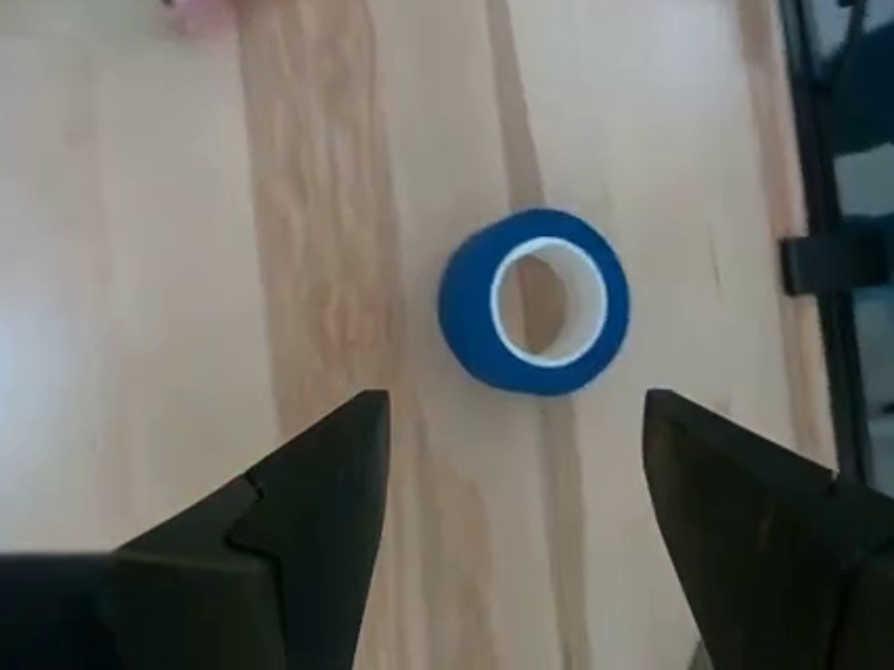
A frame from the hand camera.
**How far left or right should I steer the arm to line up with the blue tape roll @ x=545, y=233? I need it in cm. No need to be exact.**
2 cm right

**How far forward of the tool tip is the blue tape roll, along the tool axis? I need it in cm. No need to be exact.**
roughly 12 cm

